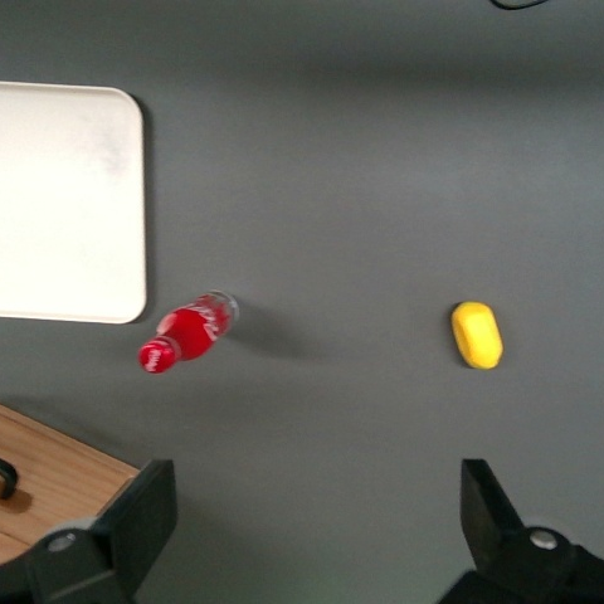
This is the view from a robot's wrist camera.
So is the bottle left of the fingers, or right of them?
Left
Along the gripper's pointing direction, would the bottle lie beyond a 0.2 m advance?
Yep
